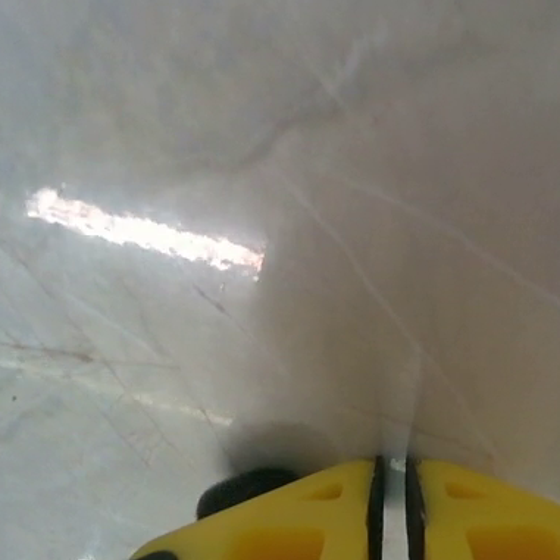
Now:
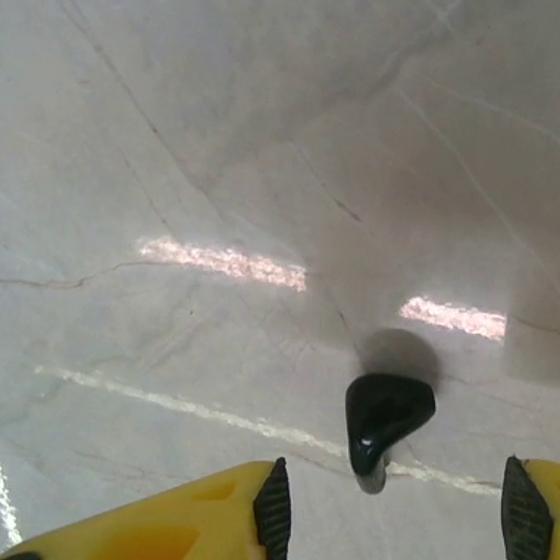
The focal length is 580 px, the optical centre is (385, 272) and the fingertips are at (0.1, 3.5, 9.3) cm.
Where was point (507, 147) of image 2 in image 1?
[406, 246]
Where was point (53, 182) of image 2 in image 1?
out of view
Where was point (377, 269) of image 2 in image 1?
[246, 366]
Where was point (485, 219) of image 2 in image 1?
[378, 322]
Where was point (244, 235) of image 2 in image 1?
[79, 318]
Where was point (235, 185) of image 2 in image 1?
[65, 260]
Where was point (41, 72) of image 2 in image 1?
out of view
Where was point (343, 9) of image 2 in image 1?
[201, 63]
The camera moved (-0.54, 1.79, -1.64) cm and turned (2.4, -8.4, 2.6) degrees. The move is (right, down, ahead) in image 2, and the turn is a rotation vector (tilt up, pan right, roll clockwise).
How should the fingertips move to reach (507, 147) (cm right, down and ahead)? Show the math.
In image 1: (406, 246)
Lens distortion: small
Corrected for the turn = (406, 246) rotated by (-2.4, 8.4, -2.6) degrees = (491, 267)
Parallax in y = 267 - 147 = 120 px
Pixels from centre = 267 - 272 = -5 px
Depth = (focal length · move down - pixels from centre · move ahead) / parallax = (580 · 1.79 - (-5) · (-1.64)) / 120 = (1038.2 - 8.2) / 120 = 1030 / 120 = 8.6 cm
Right of the camera = (x - centre x) · depth / focal length = (507 - 385) · 8.6 / 580 = 1.8 cm
Down from the camera = (y - centre y) · depth / focal length = (147 - 272) · 8.6 / 580 = -1.9 cm
From the fingertips = (right, down, depth) - fingertips = (1.8, -1.9, 8.6) - (0.1, 3.5, 9.3) = (1.7, -5.4, -0.7) cm
Between the fingers? no
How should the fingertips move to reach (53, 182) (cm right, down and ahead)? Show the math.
In image 1: out of view, so can't triangulate
Depth by eye ≈ 10.3 cm
Right of the camera = (x - centre x) · depth / focal length = (53 - 385) · 10.3 / 580 = -5.9 cm
Down from the camera = (y - centre y) · depth / focal length = (182 - 272) · 10.3 / 580 = -1.6 cm
From the fingertips = (right, down, depth) - fingertips = (-5.9, -1.6, 10.3) - (0.1, 3.5, 9.3) = (-6.0, -5.1, 1.0) cm
Between the fingers? no
